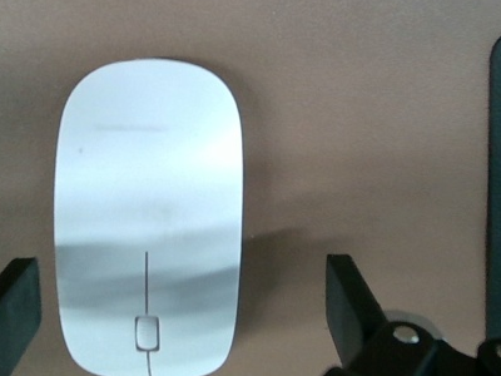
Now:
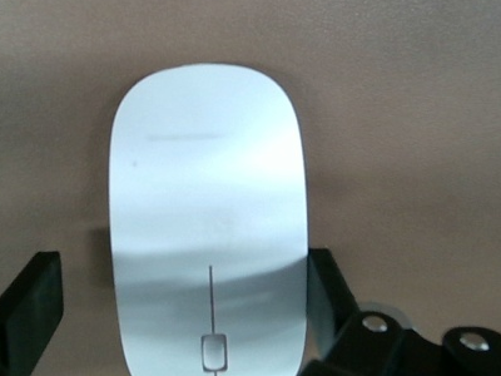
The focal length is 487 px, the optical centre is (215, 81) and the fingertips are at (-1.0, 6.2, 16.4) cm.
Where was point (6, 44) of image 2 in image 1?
out of view
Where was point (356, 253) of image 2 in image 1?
[284, 241]
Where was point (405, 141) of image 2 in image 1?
[327, 133]
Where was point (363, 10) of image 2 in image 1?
[280, 9]
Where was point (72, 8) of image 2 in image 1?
out of view
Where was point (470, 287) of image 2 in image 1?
[393, 272]
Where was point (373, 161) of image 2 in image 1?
[300, 152]
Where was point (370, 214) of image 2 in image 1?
[298, 204]
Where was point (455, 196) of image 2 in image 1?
[375, 186]
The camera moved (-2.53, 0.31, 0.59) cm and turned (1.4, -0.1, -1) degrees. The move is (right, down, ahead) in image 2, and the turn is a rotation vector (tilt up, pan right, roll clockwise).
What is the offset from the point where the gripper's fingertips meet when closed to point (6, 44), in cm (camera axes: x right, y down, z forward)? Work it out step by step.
In image 1: out of view, so can't triangulate
Estimated depth: about 15.2 cm
Right of the camera = (x - centre x) * depth / focal length = (6 - 215) * 15.2 / 487 = -6.5 cm
Down from the camera = (y - centre y) * depth / focal length = (44 - 81) * 15.2 / 487 = -1.2 cm
Offset = (right, down, depth) - fingertips = (-6.5, -1.2, 15.2) - (-1.0, 6.2, 16.4) = (-5.5, -7.4, -1.2) cm
Would closing now pinch that exact spot? no
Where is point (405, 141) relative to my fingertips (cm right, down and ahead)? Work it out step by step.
In image 1: (327, 133)
Lens distortion: small
Without the rotation = (327, 133) rotated by (-1.4, 0.1, 1) degrees = (327, 147)
Disparity in x = 327 - 405 = -78 px
Pixels from centre = 327 - 215 = 112 px
Depth = (focal length * move right - pixels from centre * move ahead) / disparity = (487 * (-2.53) - 112 * 0.59) / (-78) = (-1232.11 - 66.08) / (-78) = -1298.19 / (-78) = 16.6 cm
Right of the camera = (x - centre x) * depth / focal length = (405 - 215) * 16.6 / 487 = 6.5 cm
Down from the camera = (y - centre y) * depth / focal length = (141 - 81) * 16.6 / 487 = 2.0 cm
Offset = (right, down, depth) - fingertips = (6.5, 2.0, 16.6) - (-1.0, 6.2, 16.4) = (7.5, -4.2, 0.2) cm
Would closing now pinch that exact spot? no
